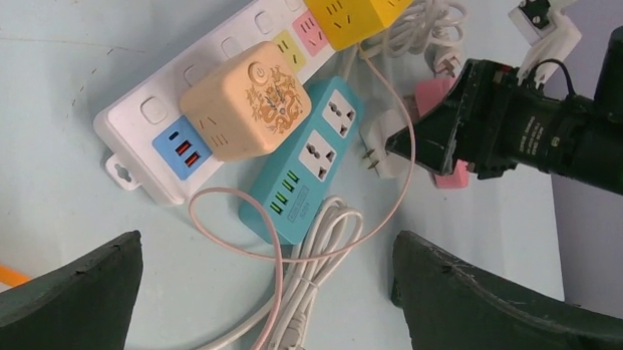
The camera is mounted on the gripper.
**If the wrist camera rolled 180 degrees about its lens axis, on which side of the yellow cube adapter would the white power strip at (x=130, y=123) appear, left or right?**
right

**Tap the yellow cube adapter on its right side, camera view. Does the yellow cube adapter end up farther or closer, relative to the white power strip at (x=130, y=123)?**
closer

